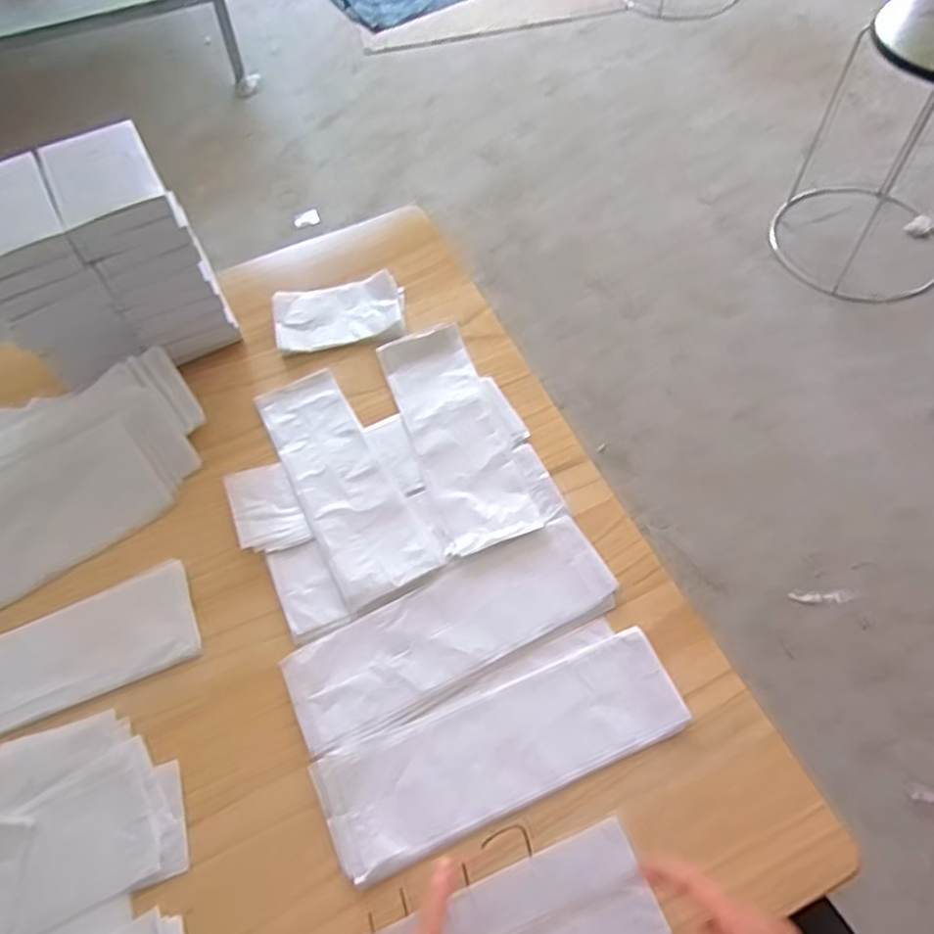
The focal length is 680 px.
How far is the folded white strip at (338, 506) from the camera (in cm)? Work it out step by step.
Endpoints: (295, 381), (401, 590)
True size ≈ 21.0 cm
Apparent size = sqrt((401 - 295)^2 + (590 - 381)^2) = 234 px
Depth = focal length * true size / apparent size = 680 * 21.0 / 234 = 61.0 cm
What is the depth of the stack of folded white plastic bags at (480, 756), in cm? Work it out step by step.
Endpoints: (328, 831), (661, 664)
True size ≈ 27.1 cm
Apparent size = sqrt((661 - 328)^2 + (831 - 664)^2) = 373 px
Depth = focal length * true size / apparent size = 680 * 27.1 / 373 = 49.4 cm
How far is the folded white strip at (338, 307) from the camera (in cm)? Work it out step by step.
Endpoints: (273, 324), (404, 301)
True size ≈ 13.6 cm
Apparent size = sqrt((404 - 273)^2 + (324 - 301)^2) = 133 px
Depth = focal length * true size / apparent size = 680 * 13.6 / 133 = 69.5 cm
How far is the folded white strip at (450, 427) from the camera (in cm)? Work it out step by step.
Endpoints: (421, 333), (498, 544)
True size ≈ 20.8 cm
Apparent size = sqrt((498 - 421)^2 + (544 - 333)^2) = 225 px
Depth = focal length * true size / apparent size = 680 * 20.8 / 225 = 62.9 cm
